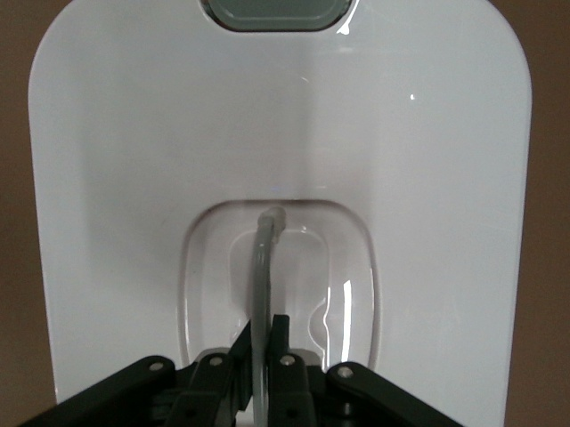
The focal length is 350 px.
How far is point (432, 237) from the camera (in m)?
0.169
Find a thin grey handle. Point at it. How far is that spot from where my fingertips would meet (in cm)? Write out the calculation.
Where the fingertips would meet: pixel (266, 347), depth ≈ 16.4 cm
Thin grey handle: pixel (264, 267), depth ≈ 14.9 cm
Ahead = object depth − fingertip depth = 14.9 − 16.4 = -1.5 cm
Right of the fingertips ≈ 0.0 cm
Down from the fingertips ≈ -4.1 cm
Straight-line distance = √(ahead² + right² + down²) = √((-1.5)² + 0.0² + (-4.1)²) = 4.4 cm
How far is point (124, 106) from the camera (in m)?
0.160
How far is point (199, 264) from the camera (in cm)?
17.2
